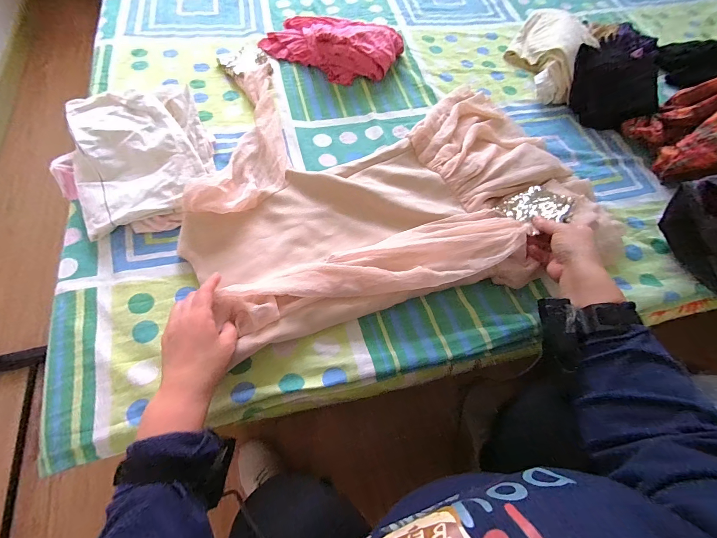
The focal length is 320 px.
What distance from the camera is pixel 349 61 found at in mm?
698

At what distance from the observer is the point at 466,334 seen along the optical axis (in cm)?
48.4

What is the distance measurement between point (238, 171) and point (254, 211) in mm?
92

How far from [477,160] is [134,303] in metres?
0.603

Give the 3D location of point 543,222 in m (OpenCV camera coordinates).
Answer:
(0.287, -0.072, 0.502)

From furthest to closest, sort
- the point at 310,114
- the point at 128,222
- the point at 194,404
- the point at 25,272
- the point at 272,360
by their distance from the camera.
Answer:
the point at 25,272 → the point at 310,114 → the point at 128,222 → the point at 272,360 → the point at 194,404

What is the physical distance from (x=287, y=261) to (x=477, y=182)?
0.363m

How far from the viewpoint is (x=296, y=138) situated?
2.094 ft

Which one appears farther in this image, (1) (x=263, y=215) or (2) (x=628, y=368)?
(1) (x=263, y=215)

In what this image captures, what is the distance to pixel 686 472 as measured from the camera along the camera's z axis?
10.70 inches

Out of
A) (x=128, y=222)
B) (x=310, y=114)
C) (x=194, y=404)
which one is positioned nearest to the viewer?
(x=194, y=404)

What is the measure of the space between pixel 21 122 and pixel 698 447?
186.3 cm

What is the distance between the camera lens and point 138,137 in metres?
0.531

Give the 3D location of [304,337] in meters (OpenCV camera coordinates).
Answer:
(-0.079, 0.099, 0.471)

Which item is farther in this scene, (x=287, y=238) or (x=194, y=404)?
(x=287, y=238)

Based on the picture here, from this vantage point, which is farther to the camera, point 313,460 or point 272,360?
point 313,460

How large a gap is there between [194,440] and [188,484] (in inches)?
1.46

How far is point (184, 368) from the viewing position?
1.151 ft

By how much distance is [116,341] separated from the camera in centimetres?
44.9

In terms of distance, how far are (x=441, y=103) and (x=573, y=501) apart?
682 mm

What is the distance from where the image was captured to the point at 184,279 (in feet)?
1.604

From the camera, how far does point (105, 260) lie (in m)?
0.498

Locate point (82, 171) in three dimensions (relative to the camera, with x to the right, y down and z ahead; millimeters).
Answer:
(-451, -159, 528)
